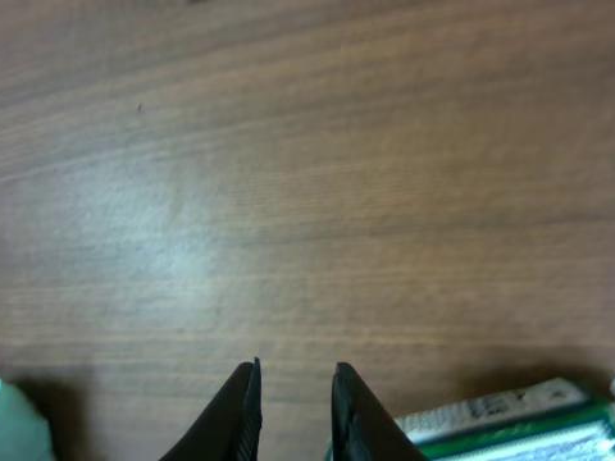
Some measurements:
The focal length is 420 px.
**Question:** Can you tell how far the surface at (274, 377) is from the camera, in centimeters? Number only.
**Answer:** 18.0

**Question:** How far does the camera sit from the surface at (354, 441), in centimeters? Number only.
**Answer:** 6.5

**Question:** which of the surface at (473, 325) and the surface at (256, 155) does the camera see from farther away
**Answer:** surface at (256, 155)

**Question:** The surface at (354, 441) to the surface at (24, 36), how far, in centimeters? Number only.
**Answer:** 30.1

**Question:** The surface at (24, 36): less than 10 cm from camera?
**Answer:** No.

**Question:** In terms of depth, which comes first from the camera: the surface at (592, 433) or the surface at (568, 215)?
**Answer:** surface at (592, 433)

